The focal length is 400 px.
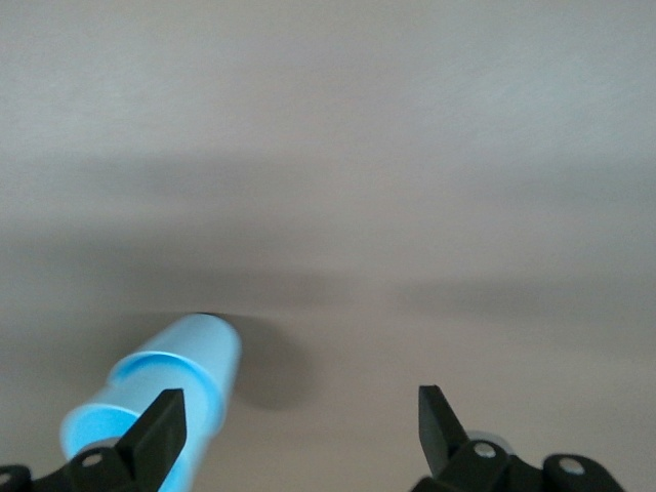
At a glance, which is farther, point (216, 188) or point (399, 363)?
point (399, 363)

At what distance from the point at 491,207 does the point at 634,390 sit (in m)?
0.207

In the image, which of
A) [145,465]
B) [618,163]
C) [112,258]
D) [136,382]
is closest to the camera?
[145,465]

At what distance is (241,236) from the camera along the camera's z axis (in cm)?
31.8

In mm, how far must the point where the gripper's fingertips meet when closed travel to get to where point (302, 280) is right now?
168

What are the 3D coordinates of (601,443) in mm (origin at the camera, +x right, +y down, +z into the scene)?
(242, 175, 352)

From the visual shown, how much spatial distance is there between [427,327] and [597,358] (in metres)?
0.145

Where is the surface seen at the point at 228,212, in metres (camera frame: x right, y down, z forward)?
(-0.081, -0.028, 0.313)

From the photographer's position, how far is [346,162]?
30.1cm

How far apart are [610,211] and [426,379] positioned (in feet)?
0.651

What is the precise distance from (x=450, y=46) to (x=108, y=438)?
0.329 m

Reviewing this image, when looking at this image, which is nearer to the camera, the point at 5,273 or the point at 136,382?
the point at 136,382

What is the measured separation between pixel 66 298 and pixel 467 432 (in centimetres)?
37.6

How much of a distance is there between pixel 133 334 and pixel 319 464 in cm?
21.2

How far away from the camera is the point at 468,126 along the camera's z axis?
29.0 cm

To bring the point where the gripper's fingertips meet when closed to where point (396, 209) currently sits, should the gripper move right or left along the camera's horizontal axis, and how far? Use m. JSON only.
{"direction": "right", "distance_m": 0.062}

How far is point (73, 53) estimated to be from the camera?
0.946 ft

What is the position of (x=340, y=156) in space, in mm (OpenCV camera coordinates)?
(8, -69, 300)

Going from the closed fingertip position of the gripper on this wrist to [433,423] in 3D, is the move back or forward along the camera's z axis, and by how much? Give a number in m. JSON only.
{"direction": "back", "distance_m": 0.037}

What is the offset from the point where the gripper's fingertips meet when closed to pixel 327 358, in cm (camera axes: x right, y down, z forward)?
(0.8, 3.7, 18.3)

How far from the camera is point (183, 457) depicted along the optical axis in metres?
0.217

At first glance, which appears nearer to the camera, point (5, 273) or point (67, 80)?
point (67, 80)

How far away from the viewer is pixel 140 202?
31.4 centimetres

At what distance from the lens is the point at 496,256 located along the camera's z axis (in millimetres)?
314

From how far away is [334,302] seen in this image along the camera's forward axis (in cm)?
33.3

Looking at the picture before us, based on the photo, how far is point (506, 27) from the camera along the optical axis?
27.1 centimetres

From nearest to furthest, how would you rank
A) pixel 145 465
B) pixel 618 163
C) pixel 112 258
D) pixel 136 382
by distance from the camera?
1. pixel 145 465
2. pixel 136 382
3. pixel 618 163
4. pixel 112 258
